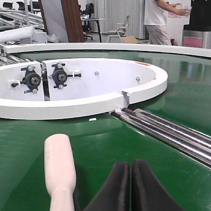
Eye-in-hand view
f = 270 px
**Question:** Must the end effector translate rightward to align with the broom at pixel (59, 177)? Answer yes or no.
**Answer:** no

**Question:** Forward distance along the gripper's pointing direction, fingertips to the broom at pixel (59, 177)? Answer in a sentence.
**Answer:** In the gripper's forward direction, the gap from the tips to the broom at pixel (59, 177) measures 17.8 cm.

